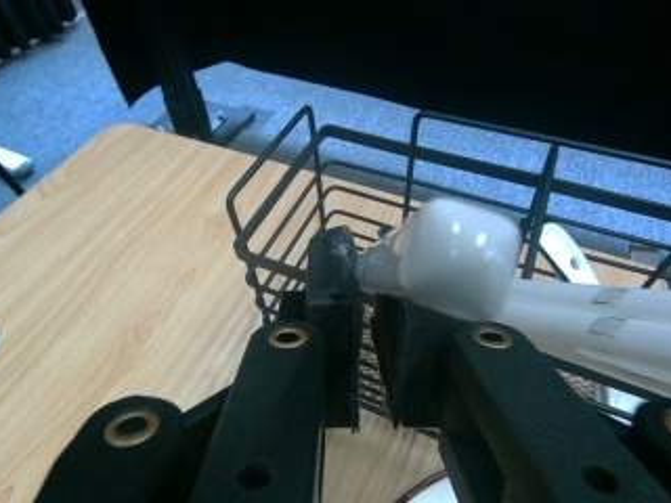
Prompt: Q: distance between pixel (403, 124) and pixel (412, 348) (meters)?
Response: 1.44 meters

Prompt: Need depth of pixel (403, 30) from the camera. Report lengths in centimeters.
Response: 107 centimeters

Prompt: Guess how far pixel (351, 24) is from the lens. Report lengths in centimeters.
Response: 111 centimeters

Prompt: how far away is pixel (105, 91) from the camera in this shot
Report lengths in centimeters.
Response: 165 centimeters

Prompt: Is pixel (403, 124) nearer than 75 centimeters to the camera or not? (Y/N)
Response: N

